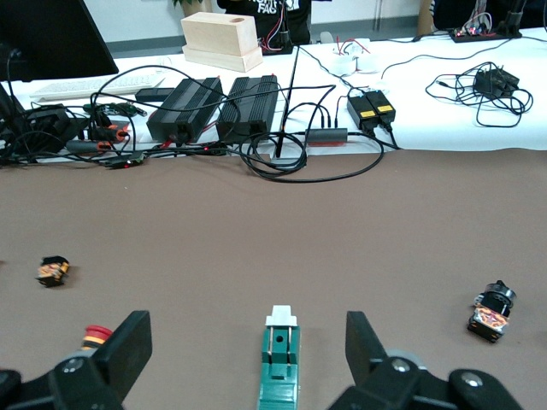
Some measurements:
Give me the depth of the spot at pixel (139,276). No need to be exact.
Somewhere near 54 centimeters.

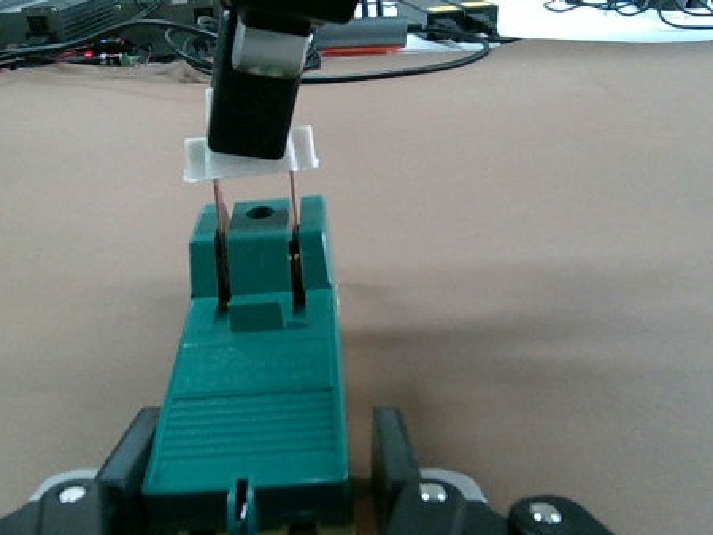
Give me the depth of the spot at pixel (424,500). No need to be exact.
Somewhere near 12 centimeters.

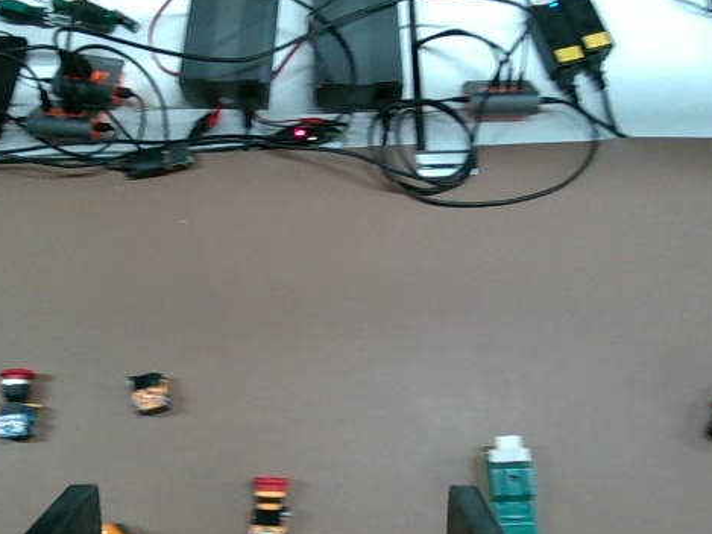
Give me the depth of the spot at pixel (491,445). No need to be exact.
Somewhere near 65 centimeters.

